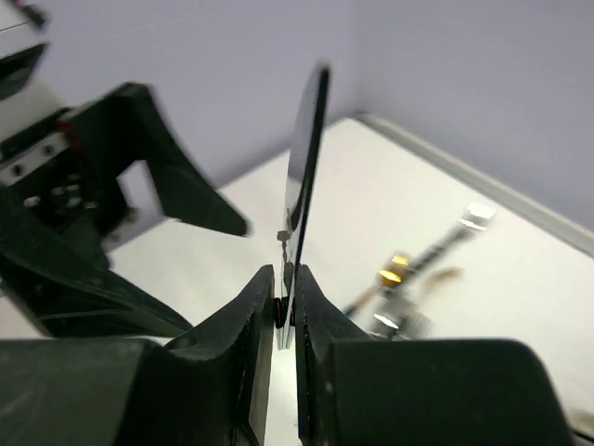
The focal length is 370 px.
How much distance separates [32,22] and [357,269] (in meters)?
0.454

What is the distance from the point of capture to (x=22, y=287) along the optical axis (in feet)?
0.610

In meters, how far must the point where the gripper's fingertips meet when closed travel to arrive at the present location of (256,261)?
0.442

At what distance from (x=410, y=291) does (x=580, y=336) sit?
197 mm

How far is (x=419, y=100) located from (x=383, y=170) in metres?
0.139

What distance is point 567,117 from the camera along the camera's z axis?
1.506ft

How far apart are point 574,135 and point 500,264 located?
189 mm

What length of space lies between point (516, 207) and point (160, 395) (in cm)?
63.5

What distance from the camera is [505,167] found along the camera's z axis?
58.2cm

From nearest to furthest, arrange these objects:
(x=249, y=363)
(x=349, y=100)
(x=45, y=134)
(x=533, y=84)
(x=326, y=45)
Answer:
(x=249, y=363), (x=45, y=134), (x=533, y=84), (x=326, y=45), (x=349, y=100)

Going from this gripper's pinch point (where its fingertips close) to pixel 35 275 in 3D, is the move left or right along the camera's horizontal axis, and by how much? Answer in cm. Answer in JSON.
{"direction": "left", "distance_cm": 12.9}

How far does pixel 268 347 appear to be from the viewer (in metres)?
0.123

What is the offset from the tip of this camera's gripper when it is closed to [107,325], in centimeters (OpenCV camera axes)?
(-10.4, 3.8, 5.8)

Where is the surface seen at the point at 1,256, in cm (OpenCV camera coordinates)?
(-13.8, 1.5, 16.8)

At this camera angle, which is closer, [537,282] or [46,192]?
[46,192]

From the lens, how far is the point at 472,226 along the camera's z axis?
0.551 m

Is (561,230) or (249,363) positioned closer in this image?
(249,363)

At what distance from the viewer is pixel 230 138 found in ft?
2.412

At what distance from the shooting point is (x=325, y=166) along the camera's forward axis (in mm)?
704

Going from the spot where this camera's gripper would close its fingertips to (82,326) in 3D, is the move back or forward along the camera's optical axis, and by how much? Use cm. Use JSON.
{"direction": "forward", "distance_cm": 5.8}

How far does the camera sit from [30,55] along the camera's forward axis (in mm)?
178

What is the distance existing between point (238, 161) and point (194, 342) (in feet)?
2.390

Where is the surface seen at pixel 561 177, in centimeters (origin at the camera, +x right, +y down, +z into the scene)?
(37.0, -6.8, 51.2)

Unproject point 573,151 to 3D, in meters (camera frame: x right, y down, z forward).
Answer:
(0.363, -0.097, 0.479)

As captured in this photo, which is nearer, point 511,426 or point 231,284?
point 511,426

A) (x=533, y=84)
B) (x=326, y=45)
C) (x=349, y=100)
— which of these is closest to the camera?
(x=533, y=84)

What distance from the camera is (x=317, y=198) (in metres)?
0.650
